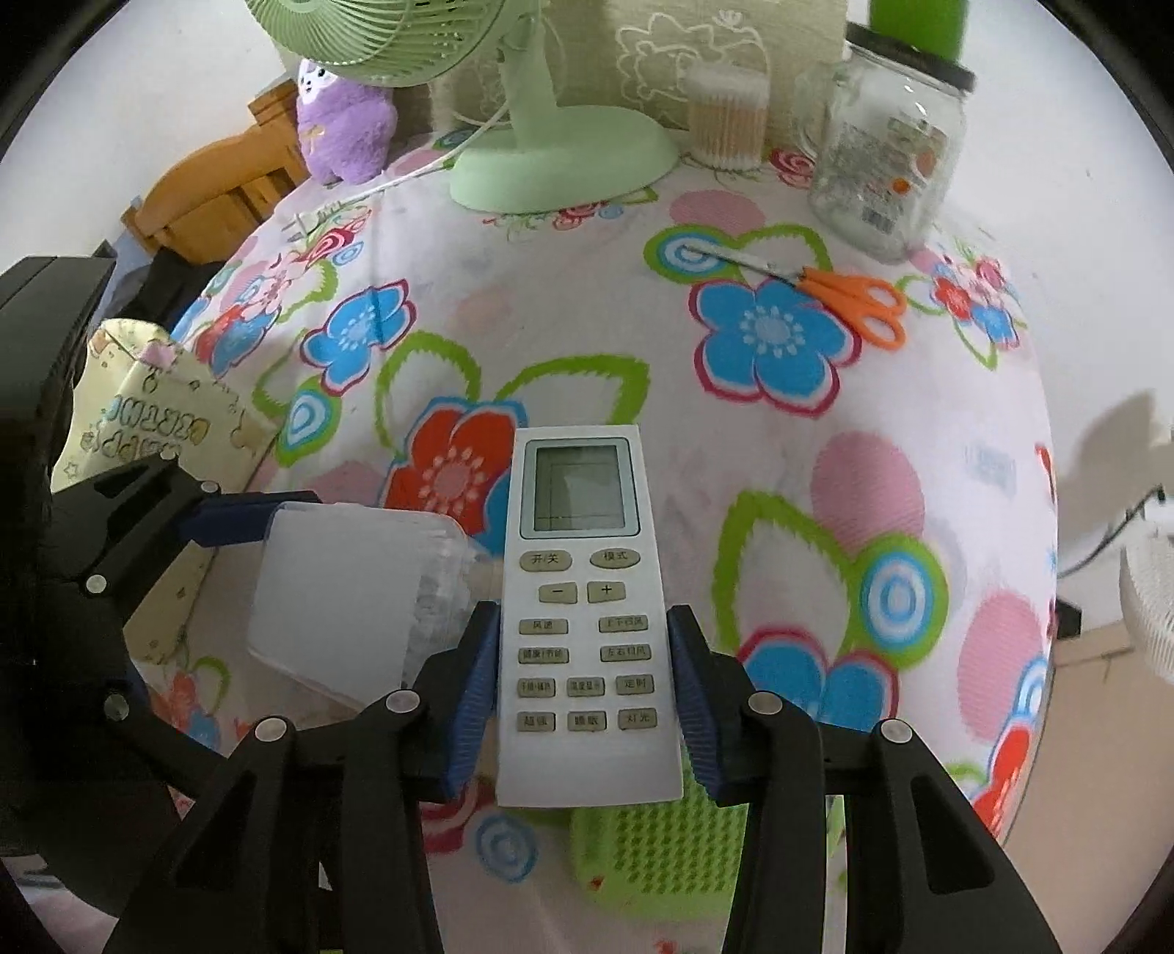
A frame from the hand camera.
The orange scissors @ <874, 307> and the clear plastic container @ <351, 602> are 26.0 cm apart.
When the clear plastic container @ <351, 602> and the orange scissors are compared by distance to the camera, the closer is the clear plastic container.
